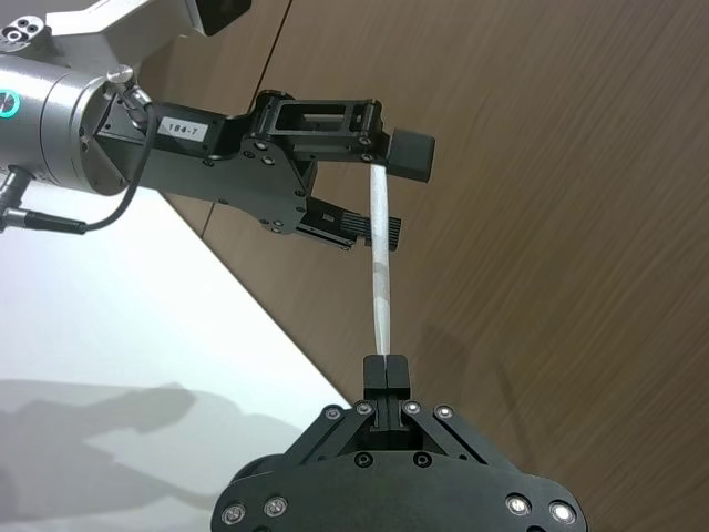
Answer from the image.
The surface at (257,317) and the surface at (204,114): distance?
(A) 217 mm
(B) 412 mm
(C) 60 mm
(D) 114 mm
B
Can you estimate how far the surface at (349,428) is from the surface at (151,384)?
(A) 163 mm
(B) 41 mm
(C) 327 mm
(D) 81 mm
C
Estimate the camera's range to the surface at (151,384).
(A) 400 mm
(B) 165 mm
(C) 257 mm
A
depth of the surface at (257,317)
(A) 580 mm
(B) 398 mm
A
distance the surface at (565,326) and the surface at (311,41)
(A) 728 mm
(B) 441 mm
B
